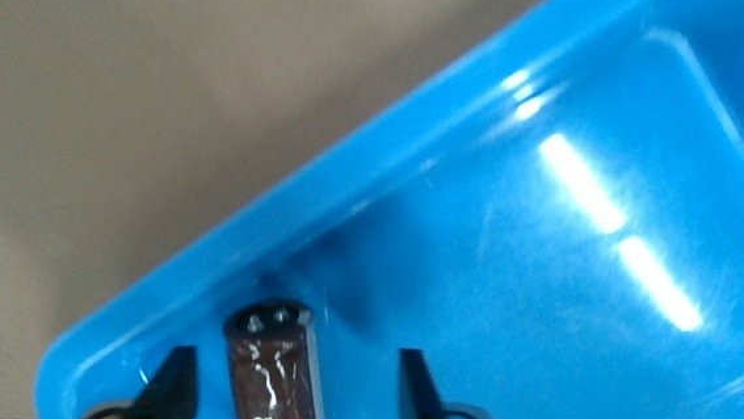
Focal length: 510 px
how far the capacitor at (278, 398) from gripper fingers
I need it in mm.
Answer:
19 millimetres in a straight line.
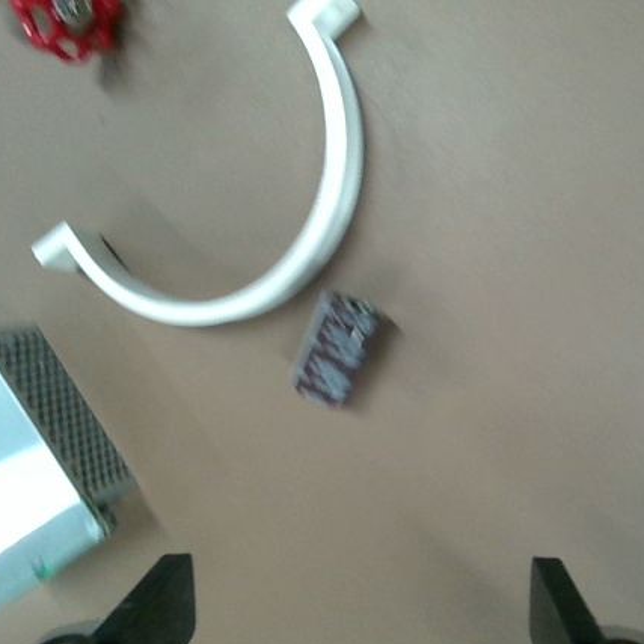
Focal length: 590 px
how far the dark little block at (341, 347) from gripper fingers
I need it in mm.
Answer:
121 millimetres in a straight line.
